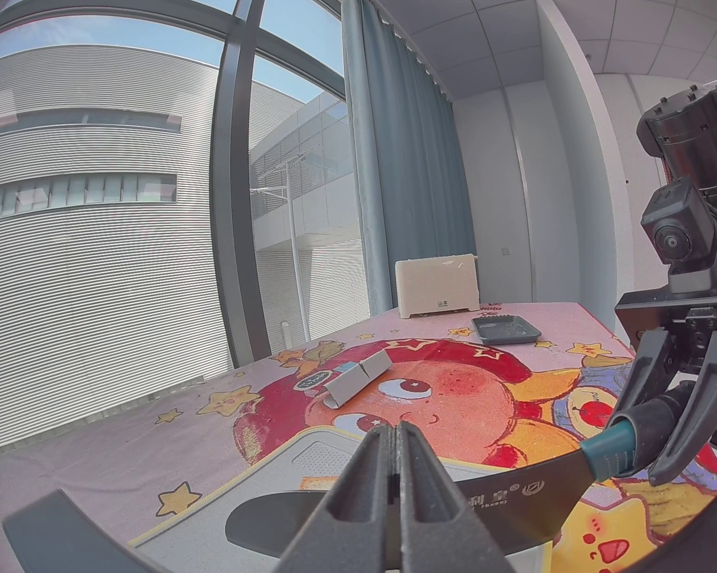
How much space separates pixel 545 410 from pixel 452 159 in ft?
9.336

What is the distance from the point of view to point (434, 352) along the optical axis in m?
0.371

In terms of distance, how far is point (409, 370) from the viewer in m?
0.318

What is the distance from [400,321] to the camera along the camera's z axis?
2.066ft

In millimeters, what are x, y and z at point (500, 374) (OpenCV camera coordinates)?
(172, 107, 253)

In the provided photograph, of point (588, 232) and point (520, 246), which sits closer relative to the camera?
point (588, 232)

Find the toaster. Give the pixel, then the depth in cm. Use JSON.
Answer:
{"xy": [438, 284], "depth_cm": 65.0}

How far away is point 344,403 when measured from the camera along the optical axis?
252mm

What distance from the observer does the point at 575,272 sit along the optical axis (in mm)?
2183

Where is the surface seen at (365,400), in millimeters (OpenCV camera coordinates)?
(7, 127, 253)

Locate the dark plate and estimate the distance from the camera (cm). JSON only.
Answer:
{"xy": [507, 329], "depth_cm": 41.0}

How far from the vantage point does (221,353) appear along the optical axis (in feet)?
2.508

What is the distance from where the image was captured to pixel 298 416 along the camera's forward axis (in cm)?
23.4

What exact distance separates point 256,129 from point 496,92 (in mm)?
3212

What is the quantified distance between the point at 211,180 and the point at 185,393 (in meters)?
0.725

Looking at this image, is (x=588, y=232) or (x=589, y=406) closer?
(x=589, y=406)

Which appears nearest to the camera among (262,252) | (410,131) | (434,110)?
(262,252)

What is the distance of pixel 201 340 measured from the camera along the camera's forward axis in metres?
0.716

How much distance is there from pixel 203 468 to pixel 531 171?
11.319 ft
